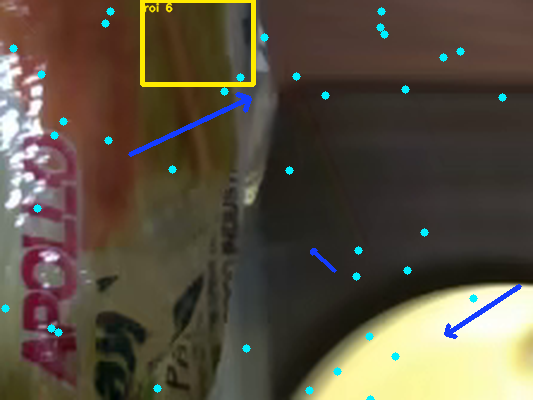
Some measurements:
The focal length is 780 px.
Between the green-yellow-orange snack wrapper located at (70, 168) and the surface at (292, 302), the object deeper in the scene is the surface at (292, 302).
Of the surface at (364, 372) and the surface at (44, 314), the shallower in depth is the surface at (44, 314).
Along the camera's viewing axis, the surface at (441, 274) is 11.5 in out.
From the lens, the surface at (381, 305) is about 11.2 in away.
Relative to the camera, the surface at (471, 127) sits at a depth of 12.2 in.
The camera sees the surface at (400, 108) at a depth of 12.1 in.
